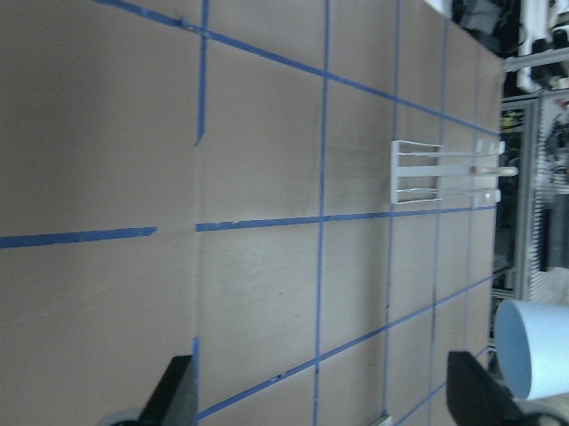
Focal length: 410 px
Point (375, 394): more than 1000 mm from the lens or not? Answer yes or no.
no
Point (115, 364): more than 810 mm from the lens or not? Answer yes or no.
no
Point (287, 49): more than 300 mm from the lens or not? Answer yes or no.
yes
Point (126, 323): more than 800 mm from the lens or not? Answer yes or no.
no
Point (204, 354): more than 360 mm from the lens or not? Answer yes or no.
yes
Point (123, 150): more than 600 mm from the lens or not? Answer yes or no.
no
